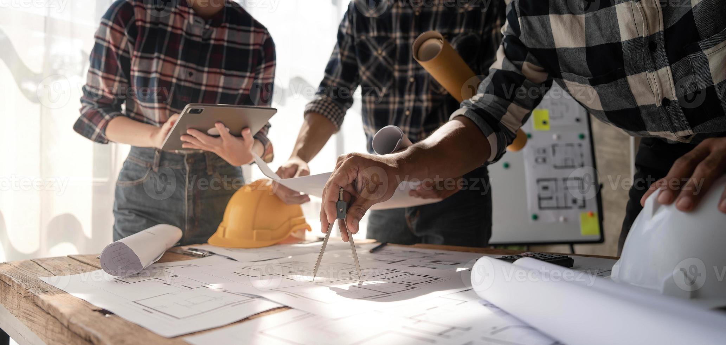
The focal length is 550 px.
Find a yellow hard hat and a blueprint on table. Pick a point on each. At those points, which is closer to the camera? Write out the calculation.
Yellow hard hat: pixel (258, 219), depth ~ 132.3 cm
Blueprint on table: pixel (331, 282), depth ~ 92.8 cm
Depths: 92.8 < 132.3
Answer: blueprint on table
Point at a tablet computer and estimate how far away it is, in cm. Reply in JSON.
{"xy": [213, 116], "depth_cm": 136.5}
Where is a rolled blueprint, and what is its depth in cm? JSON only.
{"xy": [452, 72], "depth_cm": 136.4}
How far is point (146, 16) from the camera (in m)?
1.60
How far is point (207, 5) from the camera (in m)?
1.68
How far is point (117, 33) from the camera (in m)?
1.56
